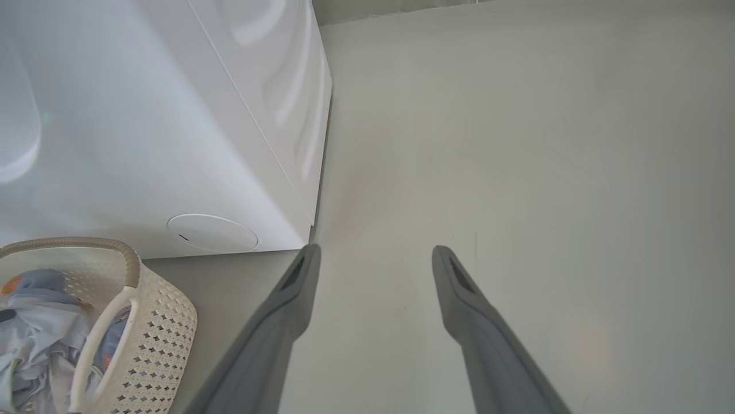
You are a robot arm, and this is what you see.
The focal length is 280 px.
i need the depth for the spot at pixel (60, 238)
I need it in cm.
32.7 cm
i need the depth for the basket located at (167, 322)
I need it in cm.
31.1 cm
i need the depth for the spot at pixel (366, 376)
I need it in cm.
30.7 cm
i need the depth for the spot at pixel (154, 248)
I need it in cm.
40.1 cm
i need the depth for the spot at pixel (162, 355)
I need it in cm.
30.0 cm
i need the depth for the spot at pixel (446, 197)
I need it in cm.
42.2 cm
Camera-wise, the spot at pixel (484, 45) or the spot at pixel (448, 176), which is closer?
the spot at pixel (448, 176)
